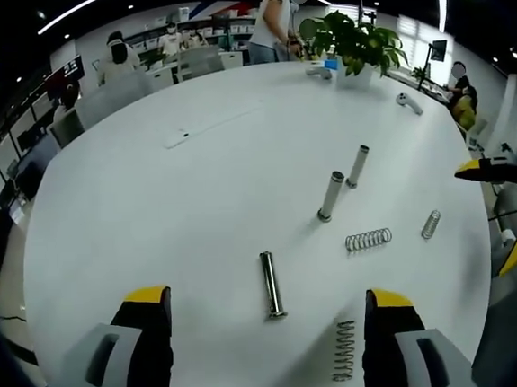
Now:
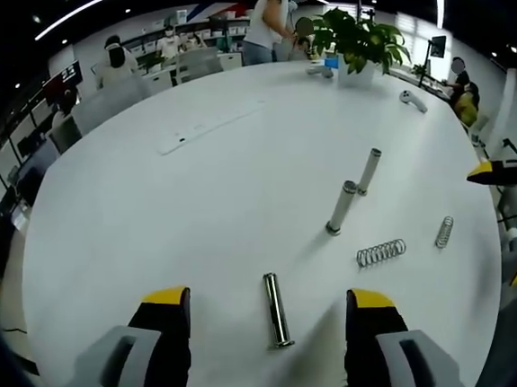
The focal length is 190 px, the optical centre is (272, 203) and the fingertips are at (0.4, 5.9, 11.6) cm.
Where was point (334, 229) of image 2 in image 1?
[325, 216]
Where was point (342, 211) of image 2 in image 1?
[331, 199]
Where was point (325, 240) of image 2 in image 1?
[317, 225]
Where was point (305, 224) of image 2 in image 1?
[297, 213]
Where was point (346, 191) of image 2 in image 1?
[334, 180]
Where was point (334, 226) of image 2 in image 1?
[324, 214]
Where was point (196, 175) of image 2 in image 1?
[198, 168]
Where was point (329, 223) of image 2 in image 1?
[320, 210]
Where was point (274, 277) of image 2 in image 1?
[269, 255]
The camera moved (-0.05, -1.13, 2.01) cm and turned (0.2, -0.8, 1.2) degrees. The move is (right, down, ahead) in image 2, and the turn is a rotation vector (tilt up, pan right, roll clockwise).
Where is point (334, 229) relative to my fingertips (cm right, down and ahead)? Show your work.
Match in image 1: (325, 216)
Lens distortion: too large to triangulate
Depth ≈ 17.1 cm
Right of the camera ≈ 5.9 cm
Down from the camera ≈ 2.4 cm
Offset = (right, down, depth) - fingertips = (5.9, 2.4, 17.1) - (0.4, 5.9, 11.6) = (5.5, -3.5, 5.5) cm
Between the fingers? no
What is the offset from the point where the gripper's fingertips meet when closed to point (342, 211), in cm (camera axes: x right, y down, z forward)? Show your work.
Match in image 1: (331, 199)
Lens distortion: small
With the camera's turn undone = (331, 199) rotated by (-0.2, 0.8, -1.2) degrees = (334, 198)
Disparity in y = 198 - 211 = -13 px
Pixels from centre = 198 - 203 = -5 px
Depth = (focal length · move down - pixels from centre · move ahead) / disparity = (190 · (-1.13) - (-5) · 2.01) / (-13) = (-214.7 - (-10.05)) / (-13) = -204.65 / (-13) = 15.7 cm
Right of the camera ≈ 6.1 cm
Down from the camera ≈ 0.7 cm
Offset = (right, down, depth) - fingertips = (6.1, 0.7, 15.7) - (0.4, 5.9, 11.6) = (5.7, -5.2, 4.1) cm
Between the fingers? no
